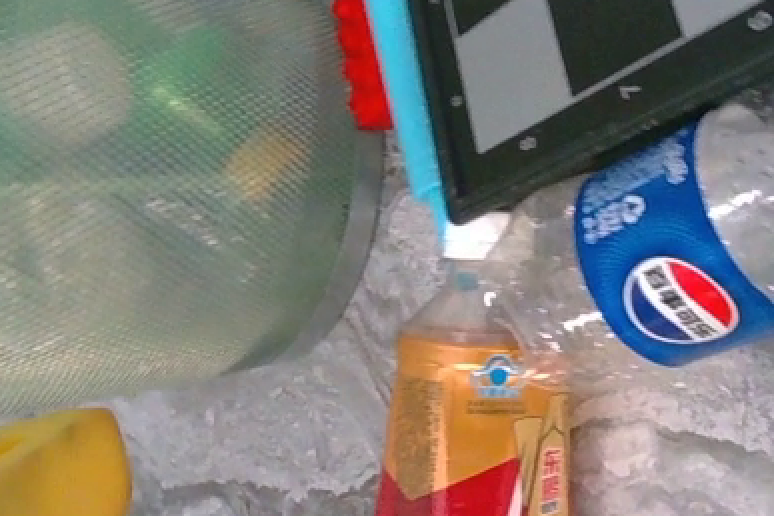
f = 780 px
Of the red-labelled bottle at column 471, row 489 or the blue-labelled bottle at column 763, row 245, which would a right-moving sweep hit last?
the blue-labelled bottle

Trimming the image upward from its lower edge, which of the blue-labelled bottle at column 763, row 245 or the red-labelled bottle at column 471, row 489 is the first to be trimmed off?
the red-labelled bottle

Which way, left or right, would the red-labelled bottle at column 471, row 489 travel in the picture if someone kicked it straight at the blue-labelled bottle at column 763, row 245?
right

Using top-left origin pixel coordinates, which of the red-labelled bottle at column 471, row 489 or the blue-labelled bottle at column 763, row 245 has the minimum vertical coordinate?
the blue-labelled bottle

